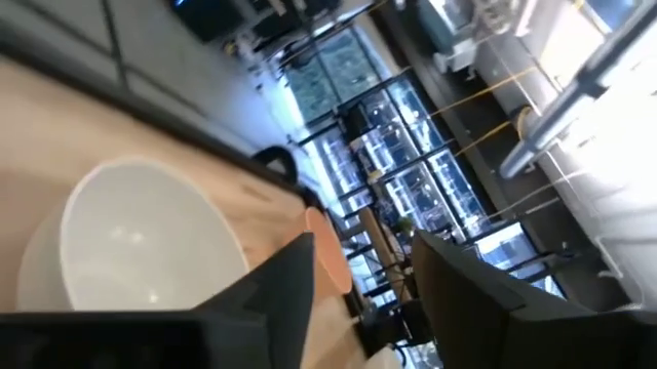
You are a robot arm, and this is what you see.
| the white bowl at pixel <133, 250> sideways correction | Left: 17.0 cm. |
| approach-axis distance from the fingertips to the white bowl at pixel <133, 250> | 13.5 cm. |
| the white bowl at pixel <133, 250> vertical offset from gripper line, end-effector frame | Down: 8.3 cm. |
